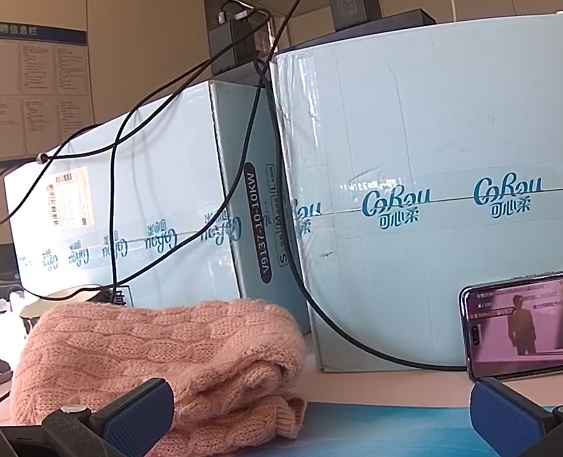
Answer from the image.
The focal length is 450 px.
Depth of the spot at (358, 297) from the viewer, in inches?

14.6 inches.

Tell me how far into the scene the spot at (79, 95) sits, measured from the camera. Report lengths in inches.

93.3 inches.

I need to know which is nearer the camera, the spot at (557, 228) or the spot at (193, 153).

The spot at (557, 228).

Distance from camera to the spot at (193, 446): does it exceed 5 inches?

Yes.

